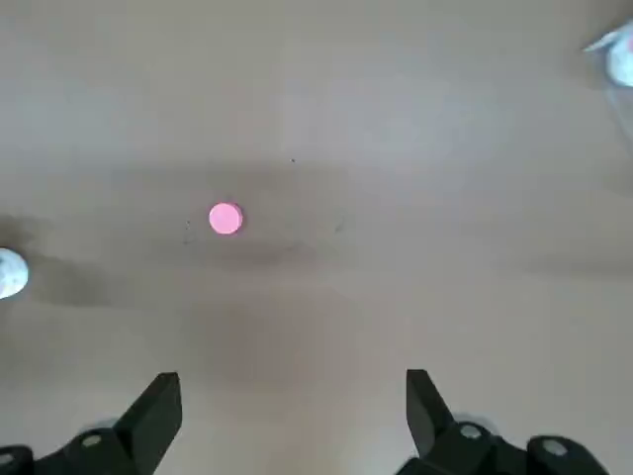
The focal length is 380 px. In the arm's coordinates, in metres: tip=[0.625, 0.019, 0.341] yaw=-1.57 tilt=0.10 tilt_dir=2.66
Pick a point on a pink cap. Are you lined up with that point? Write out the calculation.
Pink cap: pixel (225, 219)
Spot straight below the gripper: (324, 229)
Offset right in the picture ≈ -0.121 m
Offset up in the picture ≈ 0.014 m
Picture right, in the arm's axes = (cos(yaw), sin(yaw)) = (cos(-1.57), sin(-1.57)) = (0.001, -1.000)
Picture up, in the arm's axes = (-sin(yaw), cos(yaw)) = (1.000, 0.001)
Move = offset right × picture right + offset up × picture up = -0.121 × (0.001, -1.000) + 0.014 × (1.000, 0.001) = (0.014, 0.121) m
Target = tip + move = (0.625, 0.019) + (0.014, 0.121) = (0.639, 0.140) m
Distance to move = √(0.014² + 0.121²) = 0.122 m
Lined up (within 0.02 m)? 0.122 ≥ 0.02, so no
